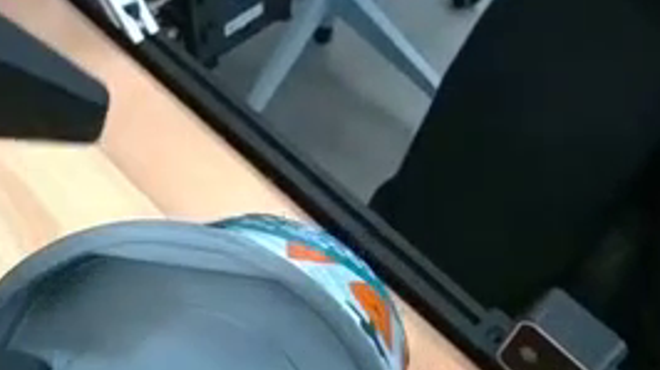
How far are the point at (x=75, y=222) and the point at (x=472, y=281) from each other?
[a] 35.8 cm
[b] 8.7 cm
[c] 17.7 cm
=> a
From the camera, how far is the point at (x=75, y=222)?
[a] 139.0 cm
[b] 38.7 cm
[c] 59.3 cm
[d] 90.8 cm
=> b
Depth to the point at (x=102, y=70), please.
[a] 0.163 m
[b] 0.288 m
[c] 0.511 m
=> c
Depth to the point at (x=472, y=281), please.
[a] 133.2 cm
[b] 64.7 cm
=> b
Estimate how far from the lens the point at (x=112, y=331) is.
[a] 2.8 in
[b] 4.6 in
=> b
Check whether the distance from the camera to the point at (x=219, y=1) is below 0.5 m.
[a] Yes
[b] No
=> b
